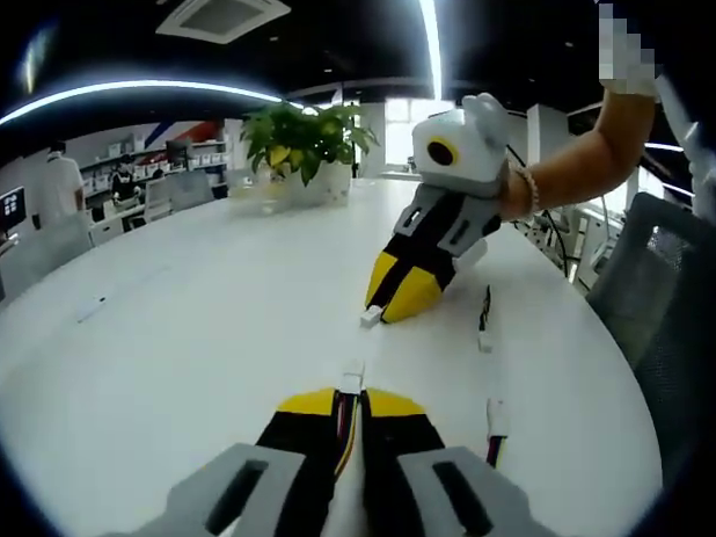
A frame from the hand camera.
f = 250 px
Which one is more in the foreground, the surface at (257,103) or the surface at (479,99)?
The surface at (479,99).

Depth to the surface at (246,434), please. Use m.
0.094 metres.

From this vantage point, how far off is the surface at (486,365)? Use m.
0.138 metres.

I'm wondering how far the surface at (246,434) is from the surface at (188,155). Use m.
4.425 metres.

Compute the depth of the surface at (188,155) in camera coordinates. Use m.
2.989 metres.

